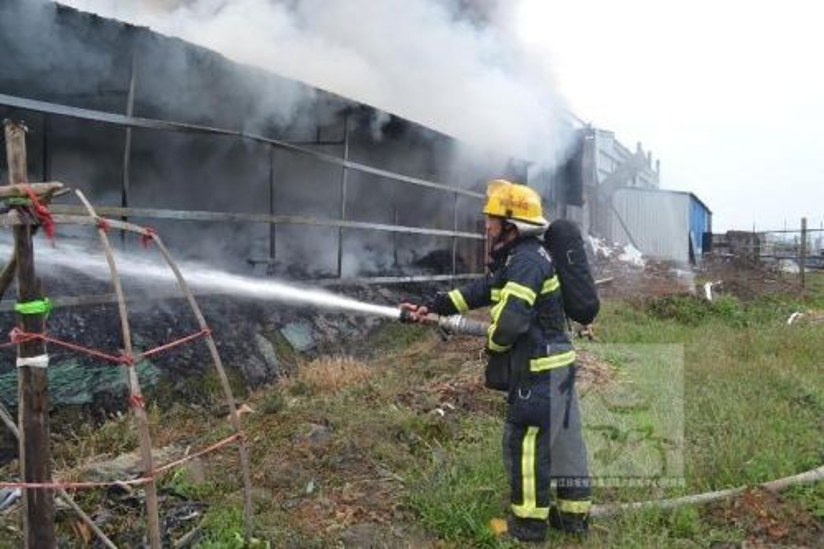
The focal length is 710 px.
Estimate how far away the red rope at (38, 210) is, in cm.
253.6
